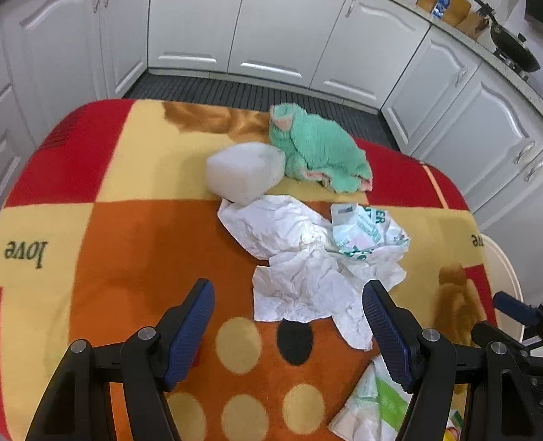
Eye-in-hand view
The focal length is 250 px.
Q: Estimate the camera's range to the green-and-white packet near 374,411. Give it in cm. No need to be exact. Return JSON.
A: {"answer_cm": 12}
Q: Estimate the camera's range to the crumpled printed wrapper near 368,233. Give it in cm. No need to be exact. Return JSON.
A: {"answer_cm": 18}
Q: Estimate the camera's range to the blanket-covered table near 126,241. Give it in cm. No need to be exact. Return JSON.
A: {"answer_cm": 17}
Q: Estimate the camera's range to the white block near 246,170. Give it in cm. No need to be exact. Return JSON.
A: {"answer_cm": 19}
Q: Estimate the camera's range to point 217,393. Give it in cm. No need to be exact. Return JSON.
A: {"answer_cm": 13}
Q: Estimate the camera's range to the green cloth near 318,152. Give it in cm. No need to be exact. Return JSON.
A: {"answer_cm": 20}
